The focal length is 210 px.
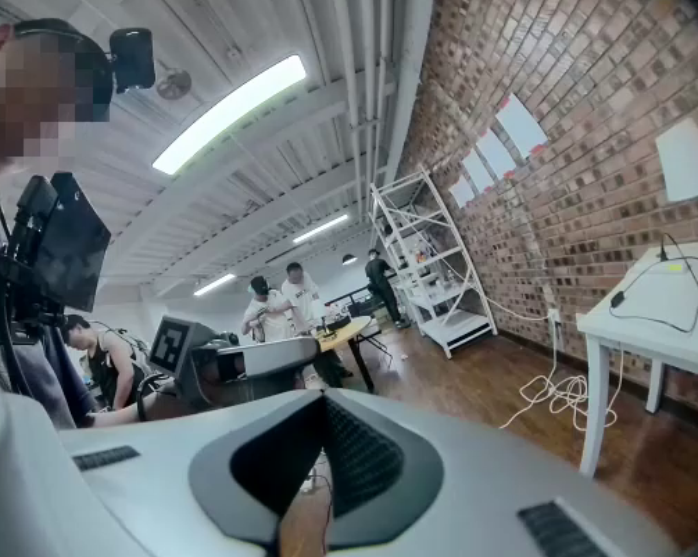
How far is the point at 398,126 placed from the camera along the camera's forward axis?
2041 millimetres

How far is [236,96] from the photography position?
2.829ft

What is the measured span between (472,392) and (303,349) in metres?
1.681

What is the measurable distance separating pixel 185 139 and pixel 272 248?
3.398 metres

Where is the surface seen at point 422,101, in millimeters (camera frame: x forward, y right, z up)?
(1427, 649, 1473)

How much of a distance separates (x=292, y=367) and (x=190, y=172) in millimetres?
2517

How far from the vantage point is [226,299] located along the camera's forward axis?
13.689ft

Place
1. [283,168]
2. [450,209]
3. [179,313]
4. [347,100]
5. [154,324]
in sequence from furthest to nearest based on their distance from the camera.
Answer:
[179,313]
[154,324]
[283,168]
[450,209]
[347,100]

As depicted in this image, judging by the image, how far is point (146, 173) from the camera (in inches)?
54.86

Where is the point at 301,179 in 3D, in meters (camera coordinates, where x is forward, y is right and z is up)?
(3.022, -0.711, 1.552)

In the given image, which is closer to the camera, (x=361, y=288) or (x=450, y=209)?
(x=450, y=209)

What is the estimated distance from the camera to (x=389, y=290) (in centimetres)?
377.0

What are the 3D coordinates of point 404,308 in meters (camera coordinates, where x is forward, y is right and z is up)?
(3.848, 1.037, -0.552)

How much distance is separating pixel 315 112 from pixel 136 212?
237.5 centimetres

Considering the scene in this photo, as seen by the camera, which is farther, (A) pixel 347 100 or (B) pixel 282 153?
(B) pixel 282 153

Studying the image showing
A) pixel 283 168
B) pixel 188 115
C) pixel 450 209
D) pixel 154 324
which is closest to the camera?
pixel 188 115

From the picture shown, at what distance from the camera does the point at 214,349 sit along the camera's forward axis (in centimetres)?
17.8

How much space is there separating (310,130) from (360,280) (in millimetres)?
2955

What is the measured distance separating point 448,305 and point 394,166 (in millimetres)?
2076

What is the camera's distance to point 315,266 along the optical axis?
4.465 m

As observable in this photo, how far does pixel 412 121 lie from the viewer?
174.2 centimetres

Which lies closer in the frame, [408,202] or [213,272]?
[408,202]

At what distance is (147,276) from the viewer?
3.241 m
